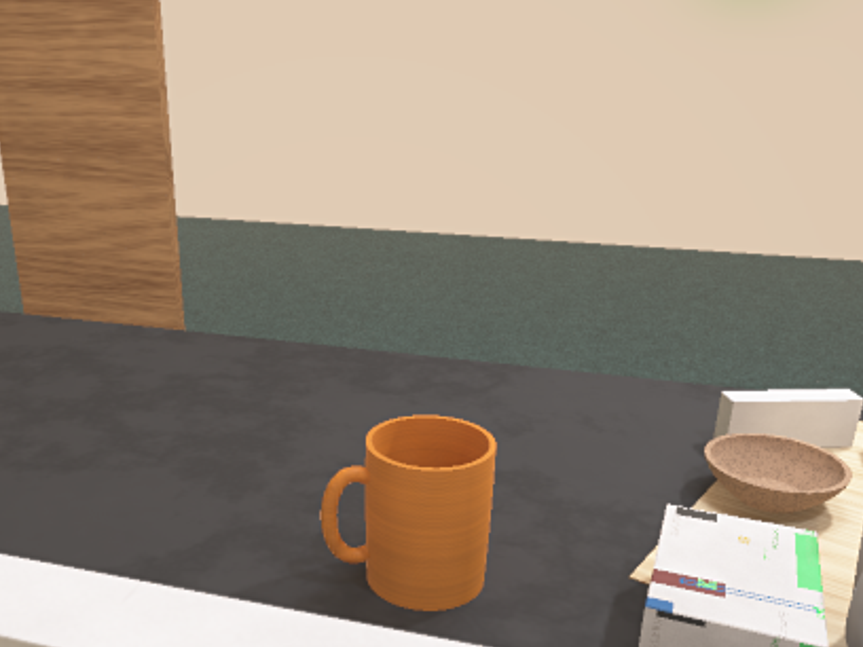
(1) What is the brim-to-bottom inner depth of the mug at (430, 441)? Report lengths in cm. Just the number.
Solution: 9.2
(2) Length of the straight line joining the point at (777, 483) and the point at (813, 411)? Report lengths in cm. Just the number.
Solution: 9.6
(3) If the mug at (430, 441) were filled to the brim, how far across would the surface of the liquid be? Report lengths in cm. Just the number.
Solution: 7.3
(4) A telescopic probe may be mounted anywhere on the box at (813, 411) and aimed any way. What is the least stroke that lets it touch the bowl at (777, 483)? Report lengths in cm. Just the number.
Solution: 3.3
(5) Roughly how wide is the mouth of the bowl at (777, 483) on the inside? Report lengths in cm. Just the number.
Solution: 9.3
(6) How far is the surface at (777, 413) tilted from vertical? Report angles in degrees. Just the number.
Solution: 0
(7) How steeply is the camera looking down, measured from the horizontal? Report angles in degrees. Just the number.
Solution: 17
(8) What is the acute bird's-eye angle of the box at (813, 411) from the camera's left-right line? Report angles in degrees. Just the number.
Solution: 8
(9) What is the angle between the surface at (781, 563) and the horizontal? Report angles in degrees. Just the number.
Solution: 0
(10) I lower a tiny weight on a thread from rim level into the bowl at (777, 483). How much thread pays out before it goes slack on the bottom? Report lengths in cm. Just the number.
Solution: 2.7
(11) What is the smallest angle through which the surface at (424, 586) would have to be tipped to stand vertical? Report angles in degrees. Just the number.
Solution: 2
